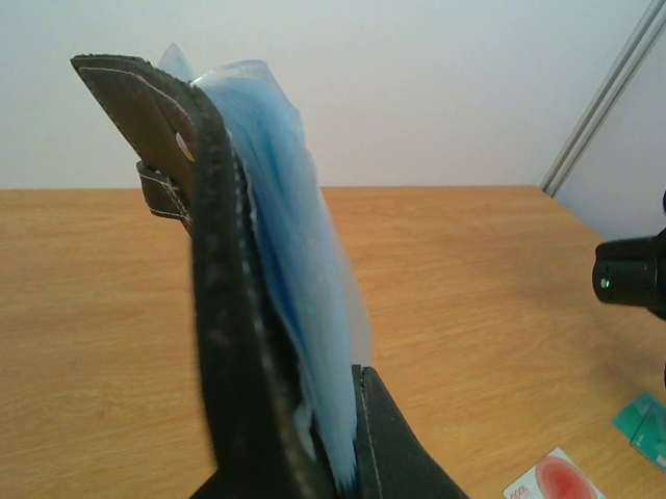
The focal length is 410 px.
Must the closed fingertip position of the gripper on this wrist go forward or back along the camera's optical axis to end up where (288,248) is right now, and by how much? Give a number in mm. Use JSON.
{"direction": "back", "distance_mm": 18}

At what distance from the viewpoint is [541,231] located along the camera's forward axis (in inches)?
27.53

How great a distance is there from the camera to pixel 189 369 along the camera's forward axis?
0.36 meters

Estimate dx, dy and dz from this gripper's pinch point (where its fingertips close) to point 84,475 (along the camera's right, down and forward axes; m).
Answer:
(-0.171, 0.125, 0.185)

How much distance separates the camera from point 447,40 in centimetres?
57.1

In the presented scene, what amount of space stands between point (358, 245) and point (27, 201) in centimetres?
41.1

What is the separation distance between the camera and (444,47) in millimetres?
576

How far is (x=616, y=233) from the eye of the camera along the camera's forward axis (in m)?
0.75

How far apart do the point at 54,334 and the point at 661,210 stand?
0.88m

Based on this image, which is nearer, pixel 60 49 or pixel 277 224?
pixel 277 224

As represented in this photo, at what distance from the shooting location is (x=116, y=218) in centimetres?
49.4

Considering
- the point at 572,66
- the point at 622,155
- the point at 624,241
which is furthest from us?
the point at 622,155

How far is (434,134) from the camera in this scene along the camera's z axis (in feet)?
2.21

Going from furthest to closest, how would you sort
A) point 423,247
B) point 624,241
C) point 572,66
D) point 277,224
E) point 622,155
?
point 622,155 > point 572,66 > point 423,247 > point 624,241 > point 277,224

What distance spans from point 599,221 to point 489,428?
0.58m

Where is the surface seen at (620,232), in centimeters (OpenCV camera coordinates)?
(53.4, -2.6, 74.0)

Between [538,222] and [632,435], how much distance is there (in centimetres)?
39.8

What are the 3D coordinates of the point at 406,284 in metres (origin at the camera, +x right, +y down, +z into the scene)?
(0.096, 0.048, 0.513)

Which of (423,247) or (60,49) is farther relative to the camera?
(423,247)

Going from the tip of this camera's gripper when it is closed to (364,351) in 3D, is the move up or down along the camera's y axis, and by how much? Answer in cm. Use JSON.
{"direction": "down", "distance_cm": 7.2}

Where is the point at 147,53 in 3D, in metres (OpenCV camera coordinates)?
(-0.204, -0.216, 0.452)

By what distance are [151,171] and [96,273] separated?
34.3cm

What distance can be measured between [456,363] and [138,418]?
306 millimetres

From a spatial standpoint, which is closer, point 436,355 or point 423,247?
point 436,355

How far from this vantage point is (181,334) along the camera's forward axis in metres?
0.39

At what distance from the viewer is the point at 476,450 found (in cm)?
35.6

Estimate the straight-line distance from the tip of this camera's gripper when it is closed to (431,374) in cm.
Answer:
34.6
